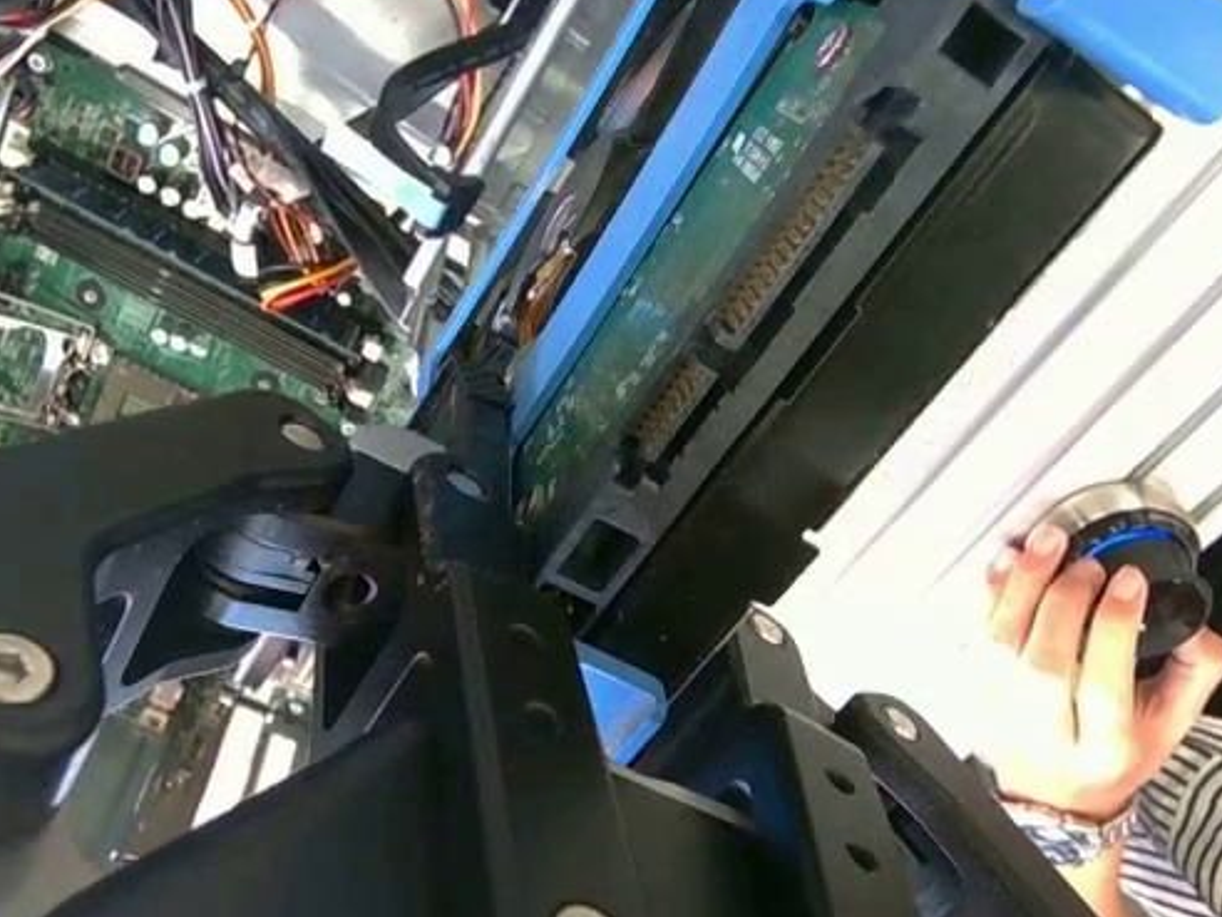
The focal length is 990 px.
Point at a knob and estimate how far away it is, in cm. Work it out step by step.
Position in the image: (1123, 550)
Opposite edges: (1091, 485), (1192, 633)
Apparent size = √((1192 - 1091)² + (633 - 485)²) = 179 px
Real size ≈ 7.4 cm
Distance from the camera = focal length × real size / apparent size = 990 × 7.4 / 179 = 40.9 cm
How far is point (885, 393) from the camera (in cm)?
10.6
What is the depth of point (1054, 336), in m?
0.404
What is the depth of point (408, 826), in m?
0.073
